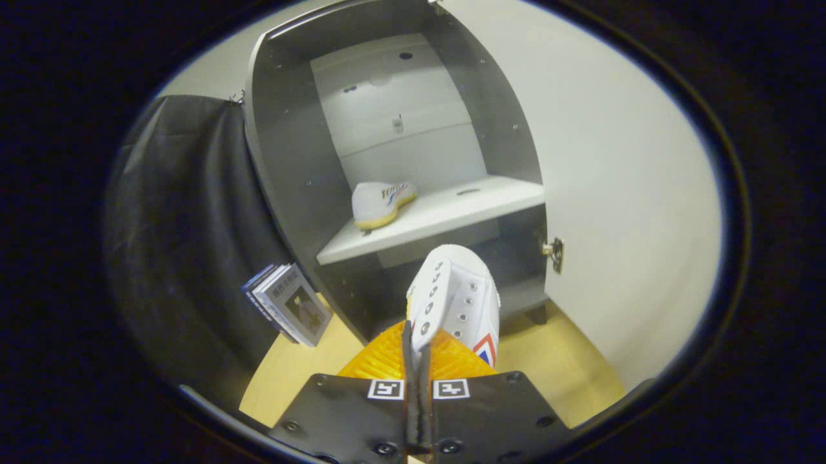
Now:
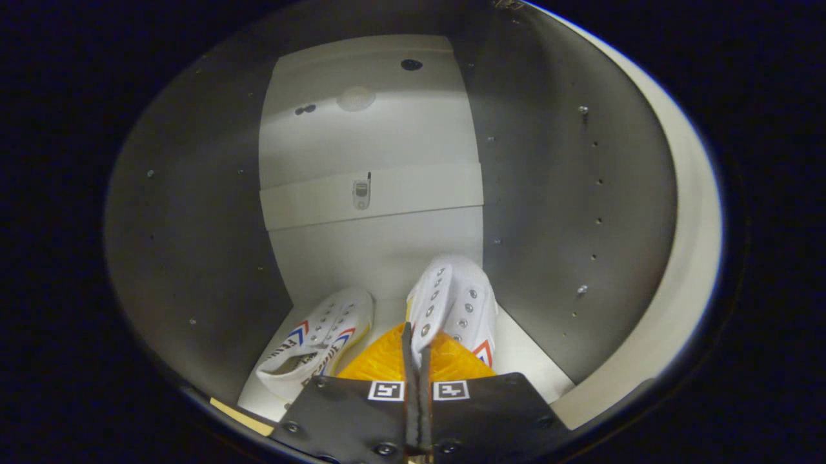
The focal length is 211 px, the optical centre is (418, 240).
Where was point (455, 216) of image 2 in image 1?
[457, 129]
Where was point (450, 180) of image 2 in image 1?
[448, 112]
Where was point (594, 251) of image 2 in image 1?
[508, 109]
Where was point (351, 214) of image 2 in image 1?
[393, 137]
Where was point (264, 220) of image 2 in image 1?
[337, 152]
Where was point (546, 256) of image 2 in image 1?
[500, 126]
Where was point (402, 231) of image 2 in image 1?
[427, 143]
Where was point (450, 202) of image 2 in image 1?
[451, 124]
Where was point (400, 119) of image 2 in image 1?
[410, 86]
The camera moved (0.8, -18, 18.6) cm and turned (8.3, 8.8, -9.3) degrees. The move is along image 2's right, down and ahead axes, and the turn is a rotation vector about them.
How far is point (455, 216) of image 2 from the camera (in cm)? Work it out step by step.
Same point in image 1: (457, 129)
Lens distortion: too large to triangulate
Depth ≈ 31.1 cm
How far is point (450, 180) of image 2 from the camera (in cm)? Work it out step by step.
Same point in image 1: (448, 112)
Lens distortion: too large to triangulate
Depth ≈ 29.4 cm
